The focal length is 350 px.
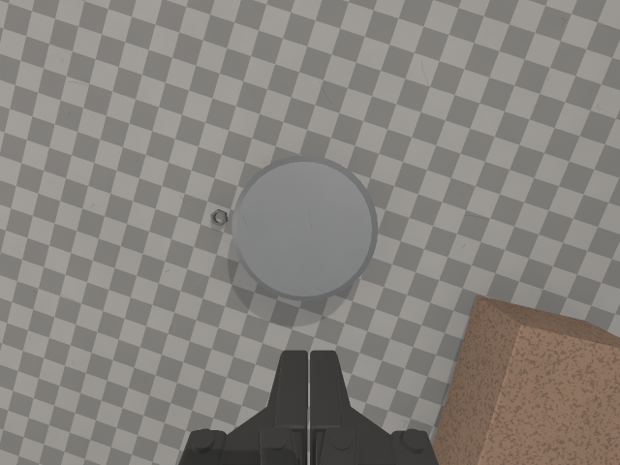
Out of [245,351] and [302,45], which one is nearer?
[302,45]

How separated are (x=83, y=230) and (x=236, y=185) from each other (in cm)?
11.2

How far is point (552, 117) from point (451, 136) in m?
0.06

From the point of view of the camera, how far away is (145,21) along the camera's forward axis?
0.23 metres

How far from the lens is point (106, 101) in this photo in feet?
0.77

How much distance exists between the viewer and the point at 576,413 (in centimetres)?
18.1

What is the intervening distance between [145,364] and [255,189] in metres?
0.16

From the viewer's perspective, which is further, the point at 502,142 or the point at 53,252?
the point at 53,252

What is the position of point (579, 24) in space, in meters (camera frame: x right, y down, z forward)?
(0.163, -0.126, 0.214)

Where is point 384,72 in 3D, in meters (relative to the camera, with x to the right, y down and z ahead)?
(0.047, -0.101, 0.223)

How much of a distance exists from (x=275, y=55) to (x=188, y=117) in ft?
0.23

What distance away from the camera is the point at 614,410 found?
0.591ft

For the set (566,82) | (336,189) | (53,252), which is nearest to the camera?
(336,189)

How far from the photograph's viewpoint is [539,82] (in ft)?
0.72

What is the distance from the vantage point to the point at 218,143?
0.23 meters

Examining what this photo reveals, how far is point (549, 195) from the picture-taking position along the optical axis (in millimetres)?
225

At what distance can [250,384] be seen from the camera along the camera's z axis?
0.25 metres

